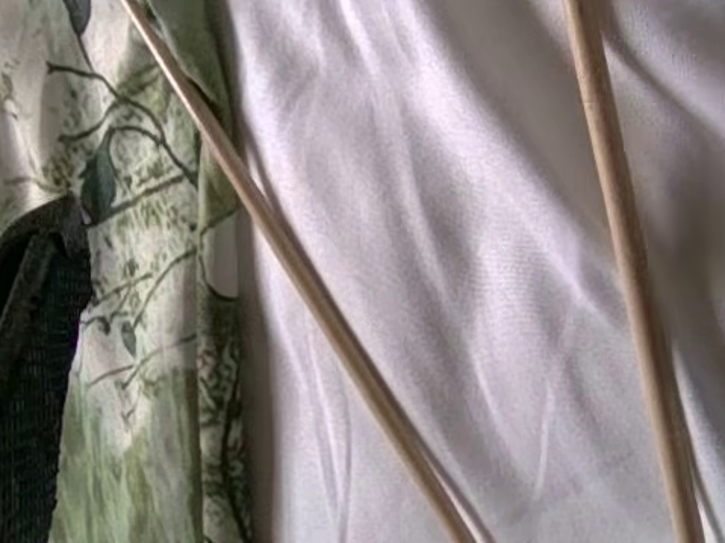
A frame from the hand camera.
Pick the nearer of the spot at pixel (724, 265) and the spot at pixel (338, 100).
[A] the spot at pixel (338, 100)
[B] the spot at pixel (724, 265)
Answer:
B
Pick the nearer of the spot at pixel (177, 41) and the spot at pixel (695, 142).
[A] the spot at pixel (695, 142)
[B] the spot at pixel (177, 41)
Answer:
A
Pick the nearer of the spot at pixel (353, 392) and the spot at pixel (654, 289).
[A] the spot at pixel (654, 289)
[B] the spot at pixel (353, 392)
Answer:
A
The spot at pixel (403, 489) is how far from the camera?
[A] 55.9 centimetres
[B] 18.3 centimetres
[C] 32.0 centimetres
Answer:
B
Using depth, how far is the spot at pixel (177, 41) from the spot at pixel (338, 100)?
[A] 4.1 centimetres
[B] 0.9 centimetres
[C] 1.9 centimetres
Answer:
A
